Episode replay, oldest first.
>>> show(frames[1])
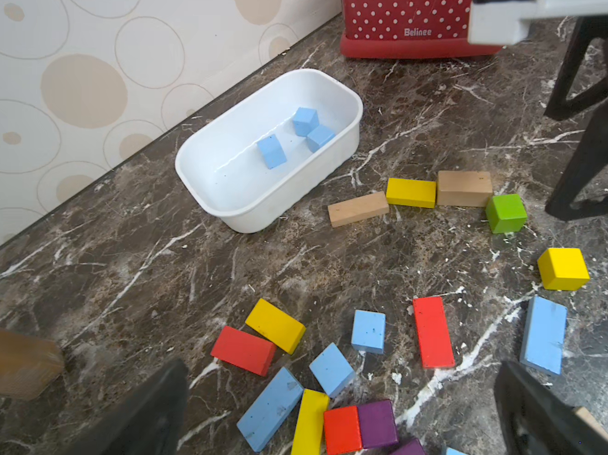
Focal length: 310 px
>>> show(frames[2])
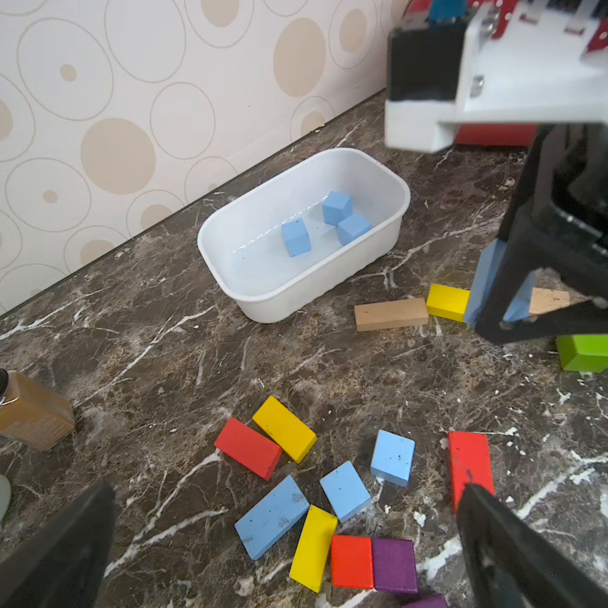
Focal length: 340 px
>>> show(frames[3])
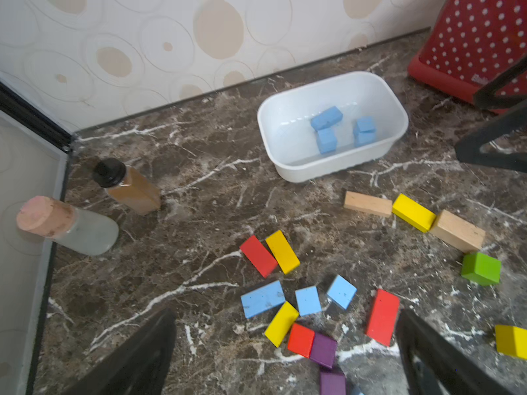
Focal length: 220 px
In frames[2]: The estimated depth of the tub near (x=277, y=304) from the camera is 37.4 centimetres.
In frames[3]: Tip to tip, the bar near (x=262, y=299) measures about 6.0 centimetres.
